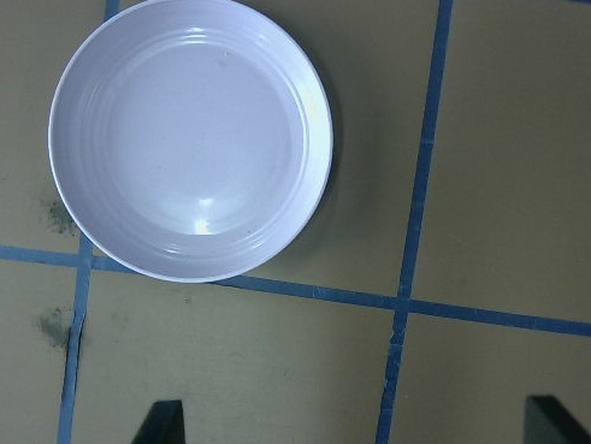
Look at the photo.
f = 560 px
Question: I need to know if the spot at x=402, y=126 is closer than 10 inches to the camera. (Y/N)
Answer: N.

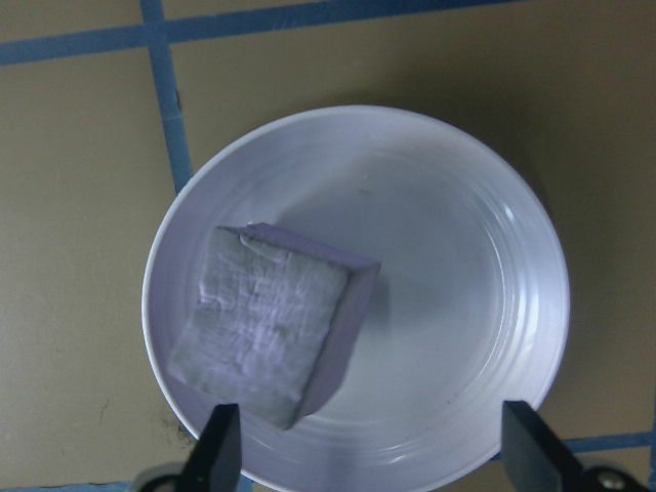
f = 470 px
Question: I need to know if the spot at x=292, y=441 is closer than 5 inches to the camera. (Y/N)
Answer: N.

